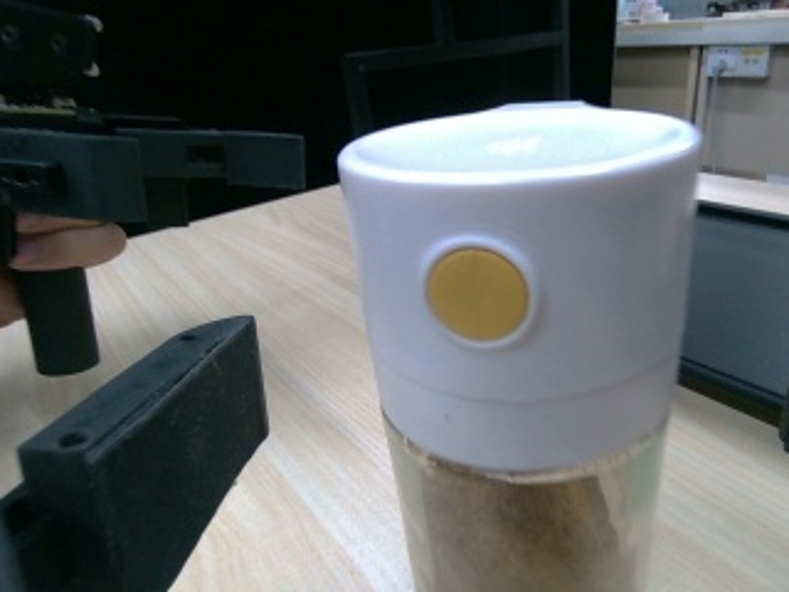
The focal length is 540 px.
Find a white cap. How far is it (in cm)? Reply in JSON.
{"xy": [523, 203], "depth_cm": 7.7}
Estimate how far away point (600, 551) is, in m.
0.116
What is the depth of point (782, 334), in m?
0.282
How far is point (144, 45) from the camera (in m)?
1.083
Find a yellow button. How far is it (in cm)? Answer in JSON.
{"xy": [477, 282], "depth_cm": 8.4}
